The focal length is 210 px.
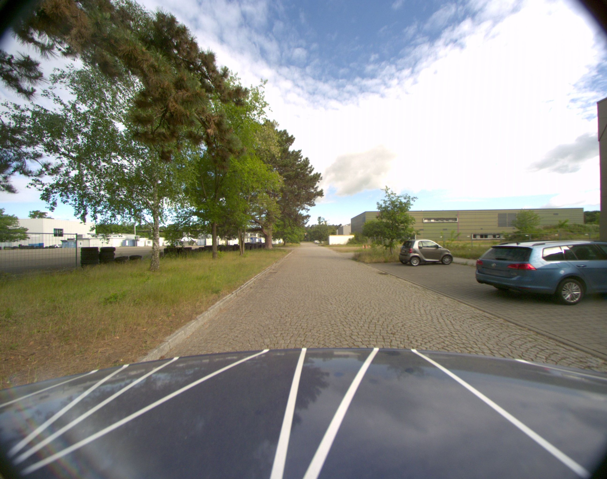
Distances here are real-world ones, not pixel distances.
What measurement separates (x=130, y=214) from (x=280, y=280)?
7842 mm

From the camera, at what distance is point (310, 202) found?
28.3m

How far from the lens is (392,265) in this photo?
13960 millimetres

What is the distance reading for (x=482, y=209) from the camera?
6676 centimetres

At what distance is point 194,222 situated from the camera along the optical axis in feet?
48.2

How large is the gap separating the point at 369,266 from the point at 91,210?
14021 mm

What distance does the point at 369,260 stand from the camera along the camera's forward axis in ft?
50.1

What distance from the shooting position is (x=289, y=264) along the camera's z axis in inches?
612

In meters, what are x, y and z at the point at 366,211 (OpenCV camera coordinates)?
(19.45, -9.72, 67.31)

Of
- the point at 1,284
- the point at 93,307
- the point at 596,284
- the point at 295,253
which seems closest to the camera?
the point at 93,307

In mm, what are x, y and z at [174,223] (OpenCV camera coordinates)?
(-9446, -1328, 15452)

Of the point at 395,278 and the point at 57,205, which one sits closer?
the point at 57,205

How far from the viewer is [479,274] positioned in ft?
20.6

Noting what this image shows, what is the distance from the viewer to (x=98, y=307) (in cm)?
423

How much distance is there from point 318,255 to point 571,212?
93.6m

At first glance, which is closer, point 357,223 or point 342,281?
point 342,281

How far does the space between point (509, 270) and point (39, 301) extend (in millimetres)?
11044

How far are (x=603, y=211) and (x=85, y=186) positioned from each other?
90.5ft

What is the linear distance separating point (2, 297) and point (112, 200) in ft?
16.7

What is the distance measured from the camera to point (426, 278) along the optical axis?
9342 mm

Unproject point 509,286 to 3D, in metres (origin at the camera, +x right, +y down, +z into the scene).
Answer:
(5.13, 1.11, 5.33)

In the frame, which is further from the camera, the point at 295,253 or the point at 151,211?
the point at 295,253

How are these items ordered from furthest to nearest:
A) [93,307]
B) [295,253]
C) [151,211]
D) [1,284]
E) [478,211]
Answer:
[478,211]
[295,253]
[151,211]
[1,284]
[93,307]
